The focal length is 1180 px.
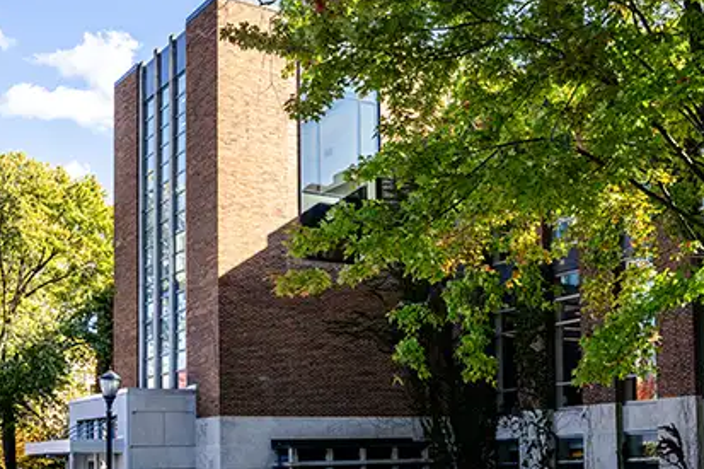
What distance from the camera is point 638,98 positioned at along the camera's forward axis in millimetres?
10112

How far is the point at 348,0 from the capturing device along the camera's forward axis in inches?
478

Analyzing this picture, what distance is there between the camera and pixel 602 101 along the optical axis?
11681 mm

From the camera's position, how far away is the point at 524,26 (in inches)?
439

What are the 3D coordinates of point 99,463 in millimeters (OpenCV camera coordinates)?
(-7131, 6467, 33989)

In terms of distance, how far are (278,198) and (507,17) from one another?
2384cm

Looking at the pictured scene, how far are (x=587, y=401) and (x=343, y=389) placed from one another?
740cm

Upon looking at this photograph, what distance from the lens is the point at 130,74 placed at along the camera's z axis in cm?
4048

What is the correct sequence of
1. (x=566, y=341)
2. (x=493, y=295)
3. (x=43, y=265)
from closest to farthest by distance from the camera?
(x=493, y=295)
(x=566, y=341)
(x=43, y=265)

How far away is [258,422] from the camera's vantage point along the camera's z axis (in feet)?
109

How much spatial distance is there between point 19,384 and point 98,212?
33.1 ft

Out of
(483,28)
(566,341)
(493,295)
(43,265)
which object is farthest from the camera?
(43,265)

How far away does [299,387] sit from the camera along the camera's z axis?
34.4 meters

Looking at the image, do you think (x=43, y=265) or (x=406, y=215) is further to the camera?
(x=43, y=265)

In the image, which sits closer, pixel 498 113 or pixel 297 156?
pixel 498 113

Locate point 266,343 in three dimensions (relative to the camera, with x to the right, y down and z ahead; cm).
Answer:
(-242, 311, 3390)

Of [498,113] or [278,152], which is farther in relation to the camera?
[278,152]

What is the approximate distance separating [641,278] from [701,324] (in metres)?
15.6

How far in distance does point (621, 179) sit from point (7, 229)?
35957 mm

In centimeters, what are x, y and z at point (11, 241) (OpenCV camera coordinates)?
(-1253, 24, 4417)

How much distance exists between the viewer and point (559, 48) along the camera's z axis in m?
11.2

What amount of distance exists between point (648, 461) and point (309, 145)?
532 inches

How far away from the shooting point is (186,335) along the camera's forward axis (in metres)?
35.2
